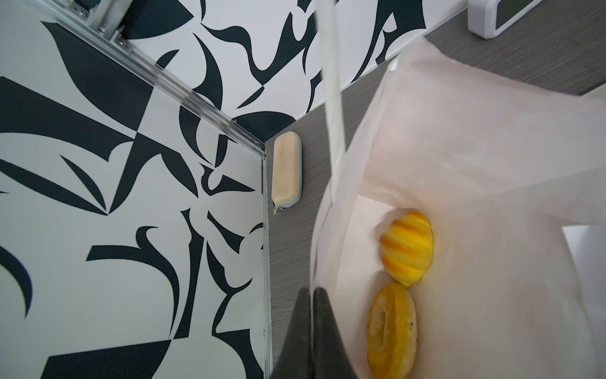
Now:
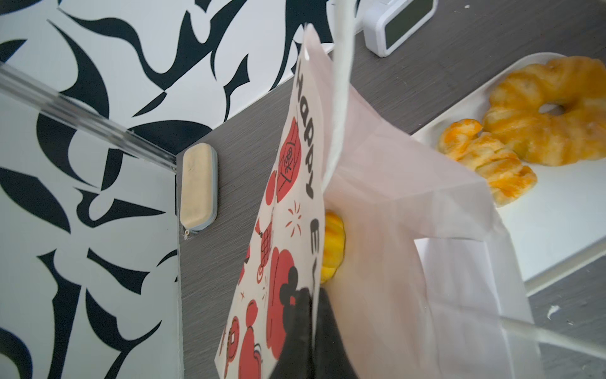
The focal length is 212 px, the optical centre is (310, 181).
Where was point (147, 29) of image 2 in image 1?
[257, 32]
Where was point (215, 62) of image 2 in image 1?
[306, 57]
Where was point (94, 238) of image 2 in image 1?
[211, 203]
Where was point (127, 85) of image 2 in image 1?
[236, 82]
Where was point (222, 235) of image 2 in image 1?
[305, 214]
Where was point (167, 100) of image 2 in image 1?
[263, 94]
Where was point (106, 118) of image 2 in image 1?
[219, 110]
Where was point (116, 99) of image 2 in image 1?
[227, 93]
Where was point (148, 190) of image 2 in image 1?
[243, 171]
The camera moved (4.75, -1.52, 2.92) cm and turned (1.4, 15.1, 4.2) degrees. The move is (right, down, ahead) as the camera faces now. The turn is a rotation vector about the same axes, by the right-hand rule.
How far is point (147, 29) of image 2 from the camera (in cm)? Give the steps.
In image 1: (257, 32)
Lens distortion: small, but non-square pixels can throw off triangulation
Depth by eye ≈ 38.1 cm
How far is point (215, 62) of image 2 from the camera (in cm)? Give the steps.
In image 1: (306, 57)
Lens distortion: small, but non-square pixels can throw off triangulation
Depth by eye ≈ 46.1 cm
